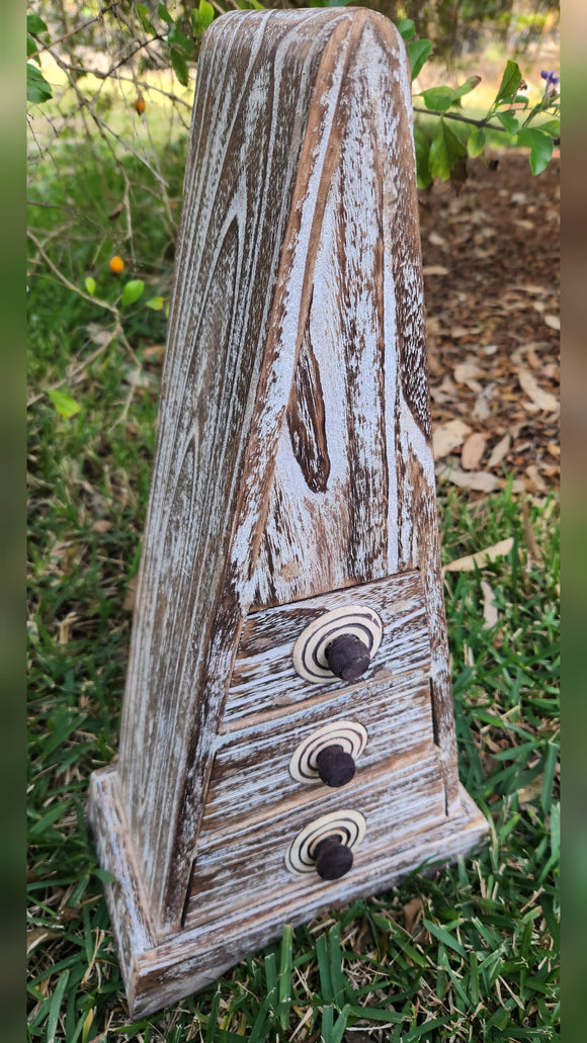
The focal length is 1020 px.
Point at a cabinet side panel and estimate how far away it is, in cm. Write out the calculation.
Position in the image: (206, 419)
Endpoints: (157, 927), (263, 19)
Size in the image = √((263 - 157)² + (927 - 19)²) = 914 px
Physical size ≈ 43.9 cm
Distance = focal length · physical size / size in the image = 1020 · 43.9 / 914 = 49.0 cm
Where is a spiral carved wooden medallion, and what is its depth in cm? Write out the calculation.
Position in the image: (327, 634)
Endpoints: (296, 667), (374, 611)
Size in the image = √((374 - 296)² + (667 - 611)²) = 96 px
Physical size ≈ 5.0 cm
Distance = focal length · physical size / size in the image = 1020 · 5.0 / 96 = 53.1 cm
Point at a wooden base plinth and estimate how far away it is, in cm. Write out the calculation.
Position in the image: (252, 928)
Endpoints: (114, 928), (484, 837)
Size in the image = √((484 - 114)² + (928 - 837)²) = 381 px
Physical size ≈ 22.3 cm
Distance = focal length · physical size / size in the image = 1020 · 22.3 / 381 = 59.7 cm
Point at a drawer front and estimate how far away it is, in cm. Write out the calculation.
Position in the image: (269, 842)
Endpoints: (187, 900), (440, 781)
Size in the image = √((440 - 187)² + (900 - 781)²) = 280 px
Physical size ≈ 16.2 cm
Distance = focal length · physical size / size in the image = 1020 · 16.2 / 280 = 59.0 cm
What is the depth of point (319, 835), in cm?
58.9
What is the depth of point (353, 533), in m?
0.500
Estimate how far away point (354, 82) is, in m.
0.403
